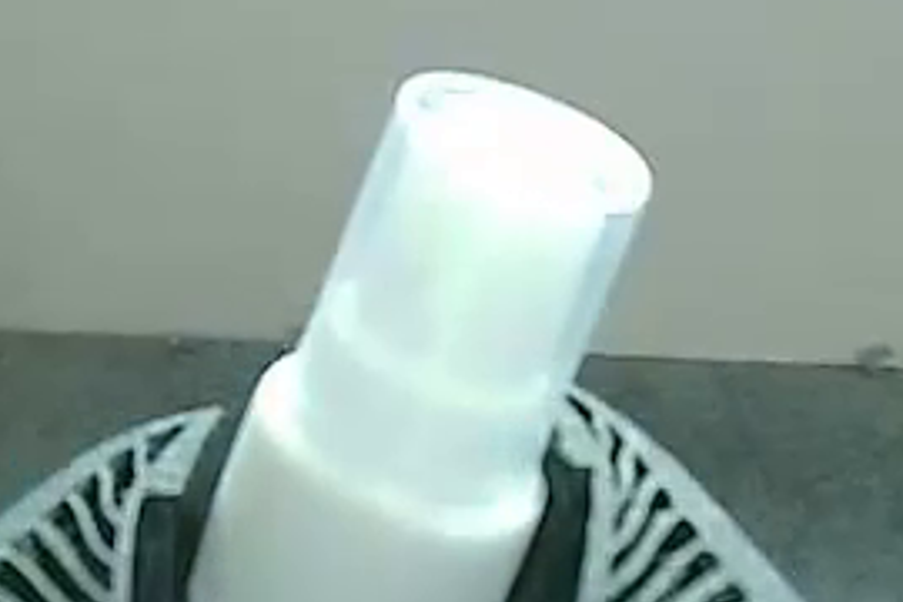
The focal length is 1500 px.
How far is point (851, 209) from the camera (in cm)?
51.0
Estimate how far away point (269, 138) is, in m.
0.551
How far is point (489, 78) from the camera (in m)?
0.518
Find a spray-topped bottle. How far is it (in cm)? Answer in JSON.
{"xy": [379, 496], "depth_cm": 11.0}
